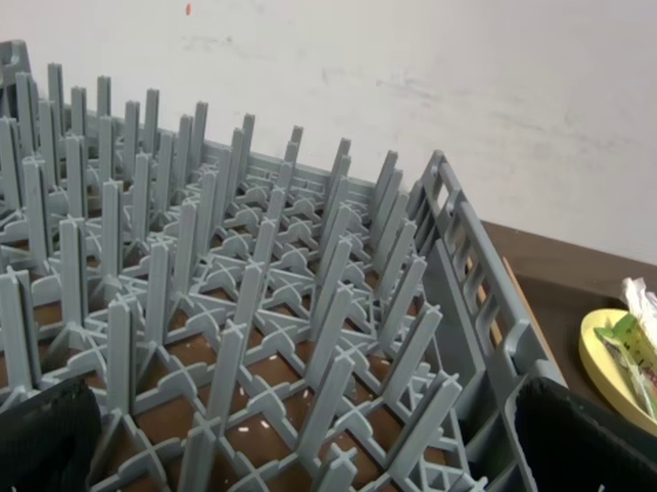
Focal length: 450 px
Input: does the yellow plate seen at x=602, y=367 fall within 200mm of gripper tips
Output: no
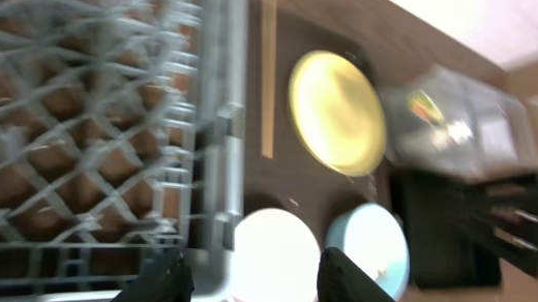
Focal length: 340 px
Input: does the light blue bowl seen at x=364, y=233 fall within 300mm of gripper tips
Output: no
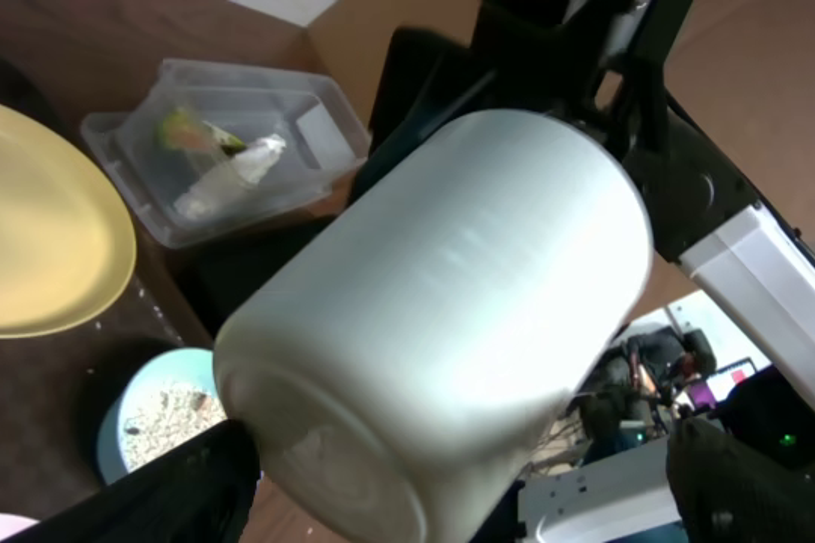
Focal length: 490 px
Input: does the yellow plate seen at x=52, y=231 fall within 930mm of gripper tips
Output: yes
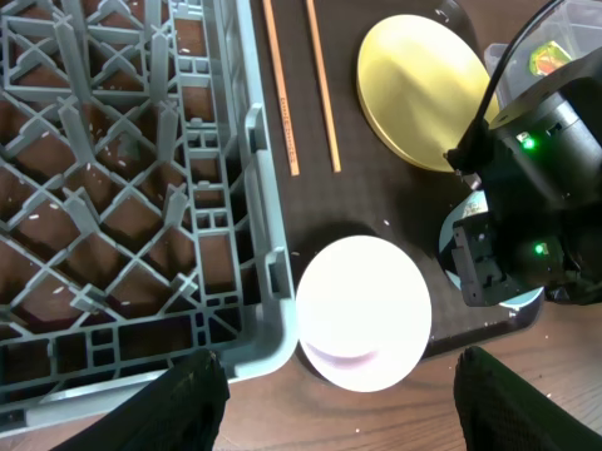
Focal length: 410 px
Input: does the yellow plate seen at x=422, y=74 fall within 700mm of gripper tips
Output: yes
